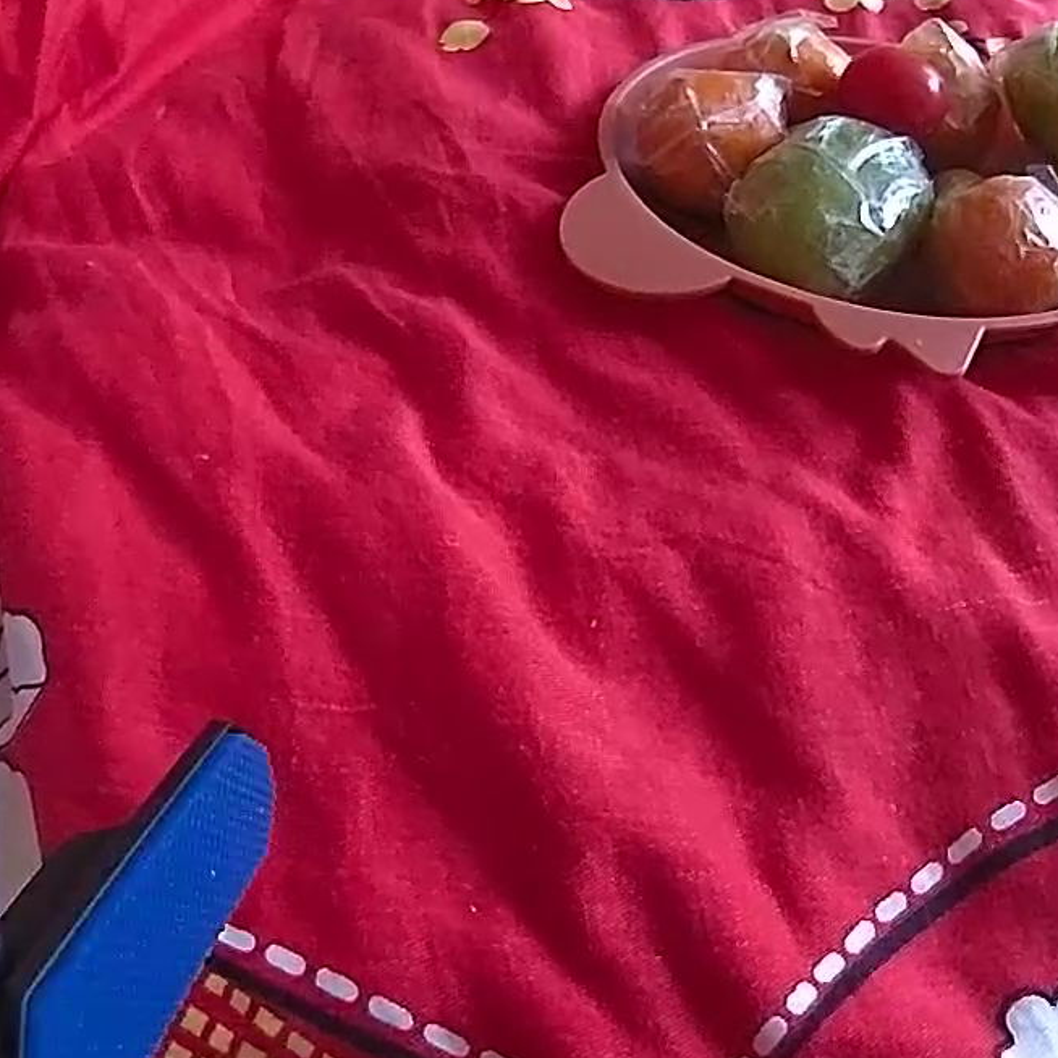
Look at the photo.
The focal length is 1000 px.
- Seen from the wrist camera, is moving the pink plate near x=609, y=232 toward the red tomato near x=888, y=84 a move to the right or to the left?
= right
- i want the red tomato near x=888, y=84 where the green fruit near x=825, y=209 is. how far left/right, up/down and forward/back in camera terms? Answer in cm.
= 2.2 to the left, 4.1 down and 2.3 back
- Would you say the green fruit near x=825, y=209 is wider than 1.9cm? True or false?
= true
